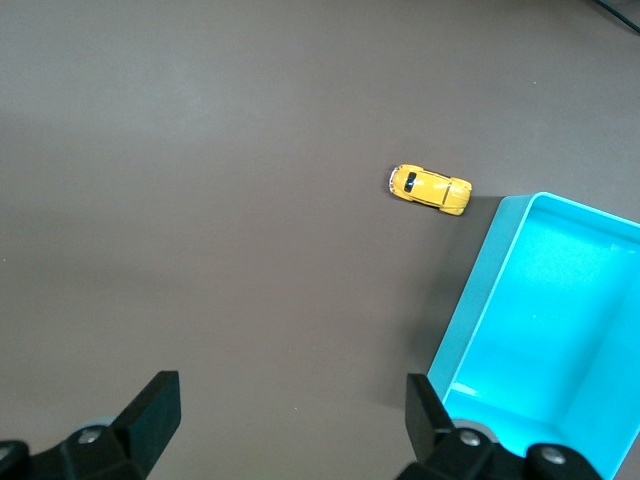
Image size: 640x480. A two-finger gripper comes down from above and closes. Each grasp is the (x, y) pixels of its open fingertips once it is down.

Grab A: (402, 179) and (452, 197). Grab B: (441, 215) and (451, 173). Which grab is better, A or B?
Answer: B

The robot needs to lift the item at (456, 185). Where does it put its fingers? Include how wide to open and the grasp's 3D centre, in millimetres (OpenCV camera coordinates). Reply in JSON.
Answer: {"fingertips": [[420, 210], [436, 165]], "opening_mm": 63, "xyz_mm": [144, -73, 528]}

